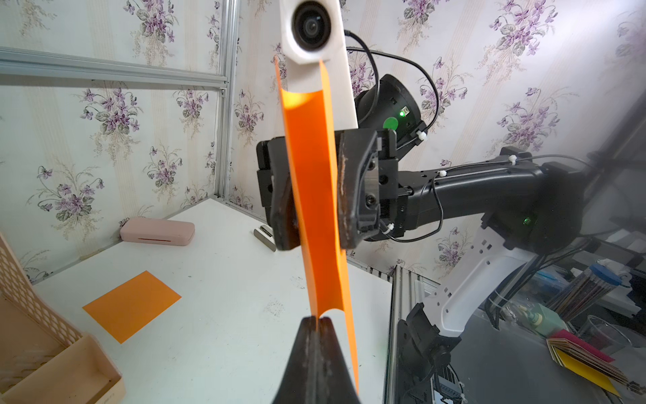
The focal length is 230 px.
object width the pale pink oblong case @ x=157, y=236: 71 mm
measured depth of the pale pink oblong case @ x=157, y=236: 604 mm
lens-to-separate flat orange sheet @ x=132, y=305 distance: 463 mm
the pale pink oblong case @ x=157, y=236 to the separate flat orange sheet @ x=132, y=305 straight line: 186 mm
